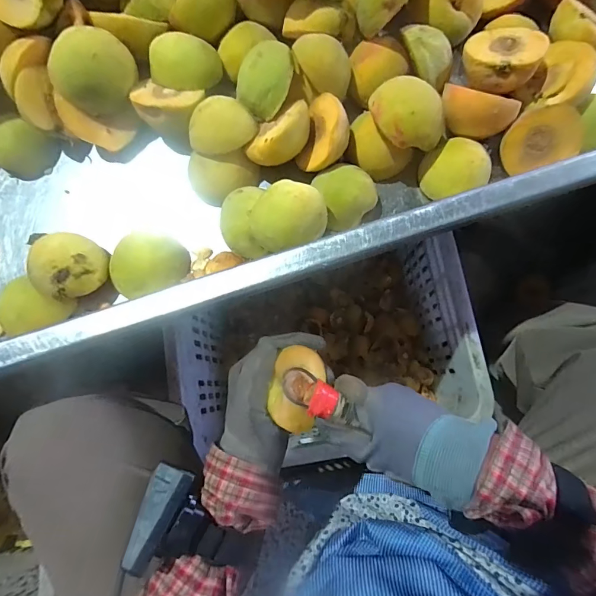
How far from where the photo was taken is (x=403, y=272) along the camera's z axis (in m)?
0.60

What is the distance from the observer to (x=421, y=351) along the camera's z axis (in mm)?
568

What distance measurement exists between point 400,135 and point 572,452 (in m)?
0.28

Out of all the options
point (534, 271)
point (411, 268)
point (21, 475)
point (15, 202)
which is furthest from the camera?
point (534, 271)

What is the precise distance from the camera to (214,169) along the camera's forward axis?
322mm

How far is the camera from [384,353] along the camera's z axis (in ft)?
1.90

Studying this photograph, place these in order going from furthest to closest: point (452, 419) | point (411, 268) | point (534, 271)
point (534, 271) > point (411, 268) > point (452, 419)

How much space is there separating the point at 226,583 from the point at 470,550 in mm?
214

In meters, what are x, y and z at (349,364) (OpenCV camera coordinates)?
(0.081, 0.102, 0.581)

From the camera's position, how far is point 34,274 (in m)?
0.30

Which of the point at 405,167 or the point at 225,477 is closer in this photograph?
the point at 225,477

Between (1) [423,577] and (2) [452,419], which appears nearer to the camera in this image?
(2) [452,419]

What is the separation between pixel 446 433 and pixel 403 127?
0.741 feet

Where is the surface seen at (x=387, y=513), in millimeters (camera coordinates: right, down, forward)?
(95, 226, 394)

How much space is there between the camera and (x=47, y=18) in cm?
31.4

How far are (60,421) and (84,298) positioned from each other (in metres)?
0.10

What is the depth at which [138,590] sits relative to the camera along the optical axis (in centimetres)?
28.3

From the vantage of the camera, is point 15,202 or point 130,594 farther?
point 15,202

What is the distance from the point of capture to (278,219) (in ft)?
0.92

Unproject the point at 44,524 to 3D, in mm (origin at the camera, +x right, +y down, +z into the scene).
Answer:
(-192, 172, 297)

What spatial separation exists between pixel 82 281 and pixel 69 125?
0.14 metres

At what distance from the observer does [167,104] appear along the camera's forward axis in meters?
0.32

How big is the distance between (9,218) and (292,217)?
0.26 m
